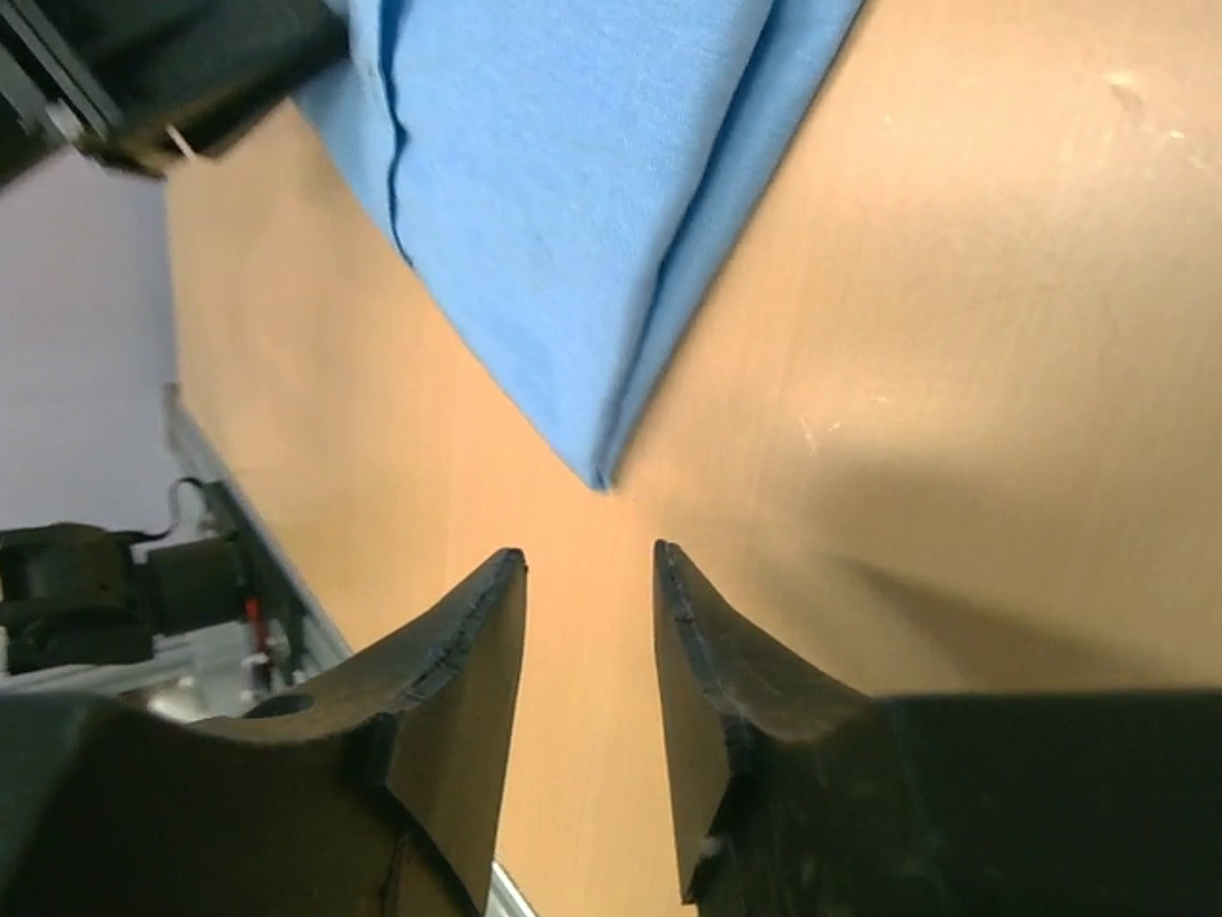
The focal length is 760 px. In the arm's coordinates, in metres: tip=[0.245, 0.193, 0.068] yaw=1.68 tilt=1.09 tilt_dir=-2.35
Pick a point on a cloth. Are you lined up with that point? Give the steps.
Cloth: pixel (566, 161)
Going straight down, the gripper lands at: (738, 530)
Gap right in the picture ≈ -0.042 m
Gap up in the picture ≈ 0.089 m
Picture right, in the arm's axes = (cos(yaw), sin(yaw)) = (cos(1.68), sin(1.68)) = (-0.109, 0.994)
Picture up, in the arm's axes = (-sin(yaw), cos(yaw)) = (-0.994, -0.109)
Move = gap right × picture right + gap up × picture up = -0.042 × (-0.109, 0.994) + 0.089 × (-0.994, -0.109) = (-0.084, -0.051) m
Target = tip + move = (0.245, 0.193) + (-0.084, -0.051) = (0.161, 0.142) m
Distance to move = √((-0.084)² + (-0.051)²) = 0.098 m
Lined up (within 0.02 m)? 0.098 ≥ 0.02, so no
